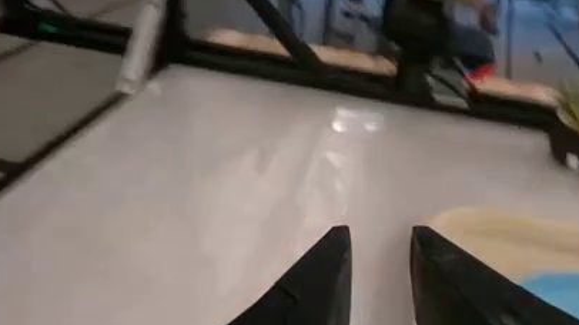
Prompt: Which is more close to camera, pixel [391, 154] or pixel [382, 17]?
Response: pixel [391, 154]

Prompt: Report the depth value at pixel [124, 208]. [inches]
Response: 17.0

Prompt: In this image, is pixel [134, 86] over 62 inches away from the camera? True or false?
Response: False

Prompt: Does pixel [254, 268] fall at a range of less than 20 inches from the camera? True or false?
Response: True

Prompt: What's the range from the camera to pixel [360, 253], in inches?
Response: 15.6

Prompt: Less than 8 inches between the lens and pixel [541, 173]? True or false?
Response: False

